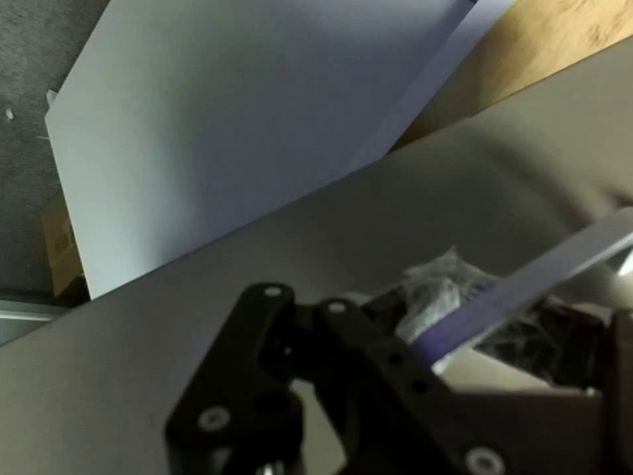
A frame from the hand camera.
Q: For this image, is the spot at pixel <39, 80> less than 60 centimeters away from the camera?
Options: Yes | No
A: No
Q: Is the distance from the camera to the spot at pixel <598, 458> smaller than the distance from the camera to the spot at pixel <47, 72>?
Options: No | Yes
A: Yes
Q: Please verify whether the lens is less than 20 centimeters from the spot at pixel <521, 423>.
Options: No | Yes
A: Yes
Q: farther from camera: the spot at pixel <214, 449> or the spot at pixel <4, 86>?
Options: the spot at pixel <214, 449> | the spot at pixel <4, 86>
A: the spot at pixel <4, 86>
Q: From the camera, how far is the spot at pixel <10, 105>?
Options: 165 centimeters | 99 centimeters
A: 99 centimeters
